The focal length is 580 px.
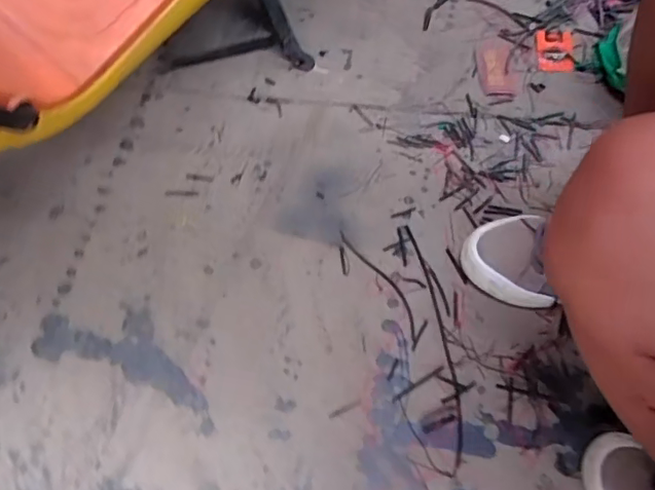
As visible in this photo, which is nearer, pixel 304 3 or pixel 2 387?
pixel 2 387

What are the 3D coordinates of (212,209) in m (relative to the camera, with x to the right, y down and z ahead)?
(-0.151, -0.048, 0.767)

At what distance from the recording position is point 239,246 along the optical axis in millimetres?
744

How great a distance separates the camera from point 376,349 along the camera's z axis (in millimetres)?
683

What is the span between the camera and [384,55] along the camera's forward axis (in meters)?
0.85

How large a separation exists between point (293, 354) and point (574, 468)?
1.066 feet

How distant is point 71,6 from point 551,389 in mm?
670

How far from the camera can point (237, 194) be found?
2.546 ft

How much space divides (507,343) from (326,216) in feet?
0.89

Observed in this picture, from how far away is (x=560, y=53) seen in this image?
82.6 centimetres

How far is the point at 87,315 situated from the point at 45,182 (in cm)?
20.9

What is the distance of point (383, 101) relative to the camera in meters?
0.82

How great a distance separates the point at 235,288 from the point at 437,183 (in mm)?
292

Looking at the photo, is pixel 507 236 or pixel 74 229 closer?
pixel 507 236

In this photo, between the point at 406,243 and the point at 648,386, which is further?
the point at 406,243

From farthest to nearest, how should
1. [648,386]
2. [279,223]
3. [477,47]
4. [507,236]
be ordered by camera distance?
[477,47] → [279,223] → [507,236] → [648,386]

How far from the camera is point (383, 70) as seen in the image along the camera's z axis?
838mm

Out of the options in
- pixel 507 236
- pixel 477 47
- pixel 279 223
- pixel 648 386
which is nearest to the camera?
pixel 648 386

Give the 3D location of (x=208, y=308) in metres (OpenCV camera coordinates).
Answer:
(-0.145, 0.077, 0.720)

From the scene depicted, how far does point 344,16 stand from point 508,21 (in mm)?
251

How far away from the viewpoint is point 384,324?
0.69 meters

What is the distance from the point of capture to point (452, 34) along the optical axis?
33.77 inches

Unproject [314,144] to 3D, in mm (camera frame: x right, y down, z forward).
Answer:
(-18, -139, 792)
